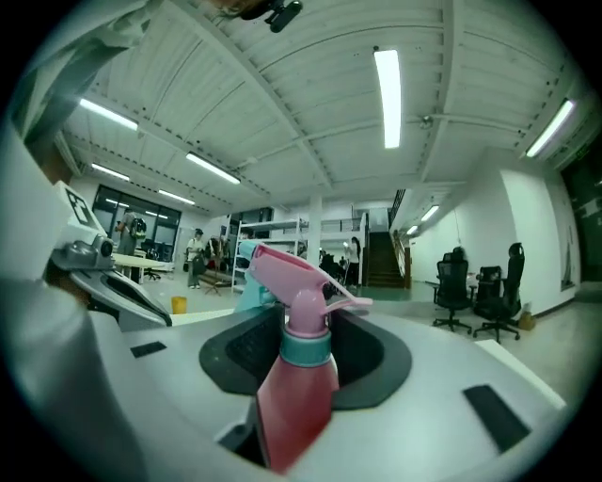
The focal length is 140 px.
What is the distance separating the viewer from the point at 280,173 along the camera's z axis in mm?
2922

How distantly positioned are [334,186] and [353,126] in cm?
163.3

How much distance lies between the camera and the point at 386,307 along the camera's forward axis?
2.451 meters

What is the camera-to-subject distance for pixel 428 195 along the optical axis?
2995mm

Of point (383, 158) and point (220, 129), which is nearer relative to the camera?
point (220, 129)

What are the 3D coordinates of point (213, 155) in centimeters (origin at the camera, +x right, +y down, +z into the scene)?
(-174.3, -156.3, 224.2)

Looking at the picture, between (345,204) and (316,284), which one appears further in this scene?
(345,204)

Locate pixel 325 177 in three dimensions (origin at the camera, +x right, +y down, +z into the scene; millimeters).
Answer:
(463, -1250, 2830)

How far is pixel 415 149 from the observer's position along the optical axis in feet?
6.073

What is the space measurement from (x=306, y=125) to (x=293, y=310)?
2326 mm

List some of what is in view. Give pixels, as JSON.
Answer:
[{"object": "spray bottle", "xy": [293, 391]}]

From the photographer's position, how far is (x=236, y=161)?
2468mm

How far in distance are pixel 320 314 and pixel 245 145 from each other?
275.2 centimetres

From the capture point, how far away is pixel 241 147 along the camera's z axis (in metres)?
2.113

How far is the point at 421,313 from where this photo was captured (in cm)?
206.6

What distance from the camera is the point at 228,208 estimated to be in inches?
170.82

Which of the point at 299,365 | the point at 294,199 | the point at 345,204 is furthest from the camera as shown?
the point at 345,204

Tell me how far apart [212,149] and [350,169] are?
2712 millimetres
